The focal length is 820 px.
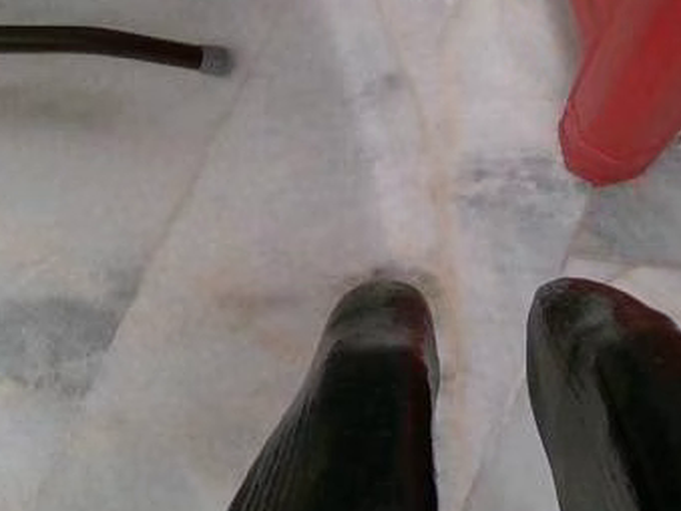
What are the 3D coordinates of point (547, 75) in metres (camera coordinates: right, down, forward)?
(0.184, -0.159, 0.711)

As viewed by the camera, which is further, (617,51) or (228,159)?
(228,159)

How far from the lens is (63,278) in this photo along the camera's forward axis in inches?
28.03

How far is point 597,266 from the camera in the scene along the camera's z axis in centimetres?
67.2

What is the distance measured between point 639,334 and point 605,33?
0.512m

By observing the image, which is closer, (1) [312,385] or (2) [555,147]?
(1) [312,385]

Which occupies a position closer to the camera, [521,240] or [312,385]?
[312,385]

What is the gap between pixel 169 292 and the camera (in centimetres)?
70.0

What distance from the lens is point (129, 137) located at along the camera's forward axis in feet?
2.419

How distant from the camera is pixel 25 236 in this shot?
725 mm

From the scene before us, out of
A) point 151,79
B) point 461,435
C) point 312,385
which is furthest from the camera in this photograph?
point 151,79

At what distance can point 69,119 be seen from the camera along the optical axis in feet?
2.453

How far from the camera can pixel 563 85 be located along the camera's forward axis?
0.707m

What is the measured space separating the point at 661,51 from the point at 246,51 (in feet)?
1.266

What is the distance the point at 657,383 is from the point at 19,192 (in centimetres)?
74.0

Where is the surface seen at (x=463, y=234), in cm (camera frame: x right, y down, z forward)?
(10.5, -1.8, 68.7)

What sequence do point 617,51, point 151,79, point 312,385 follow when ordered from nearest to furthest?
1. point 312,385
2. point 617,51
3. point 151,79

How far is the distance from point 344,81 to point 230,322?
9.34 inches

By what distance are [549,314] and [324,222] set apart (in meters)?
0.610

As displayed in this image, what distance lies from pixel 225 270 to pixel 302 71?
0.634 ft

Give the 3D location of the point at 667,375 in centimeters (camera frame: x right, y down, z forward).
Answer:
(2.8, 1.0, 6.9)

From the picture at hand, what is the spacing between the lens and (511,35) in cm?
72.3

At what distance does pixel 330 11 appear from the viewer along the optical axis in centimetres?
74.8
